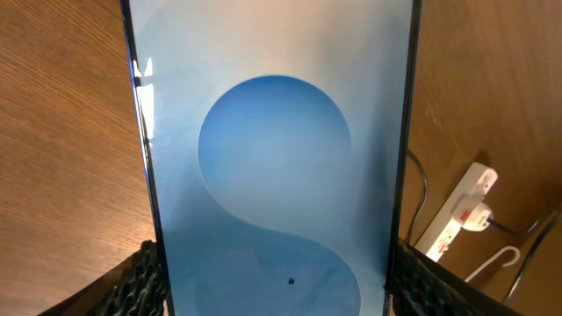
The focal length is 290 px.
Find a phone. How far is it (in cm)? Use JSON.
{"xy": [274, 78], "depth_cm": 7.6}
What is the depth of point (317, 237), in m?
0.089
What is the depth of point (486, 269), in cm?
72.8
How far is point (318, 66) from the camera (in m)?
0.075
